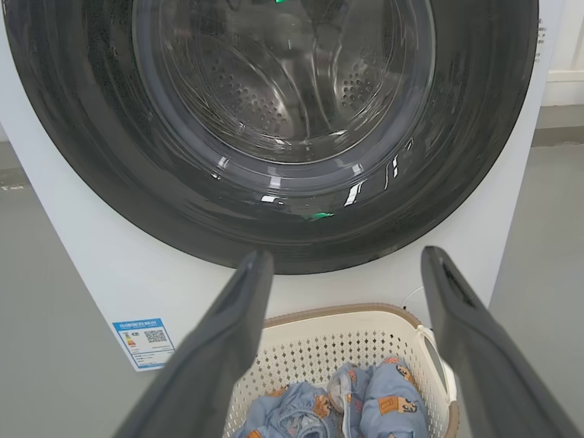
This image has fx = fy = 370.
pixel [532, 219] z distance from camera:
85 cm
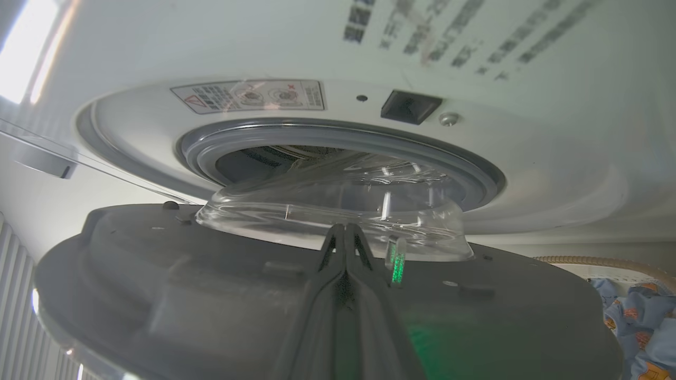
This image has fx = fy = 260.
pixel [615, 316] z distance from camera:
35 cm
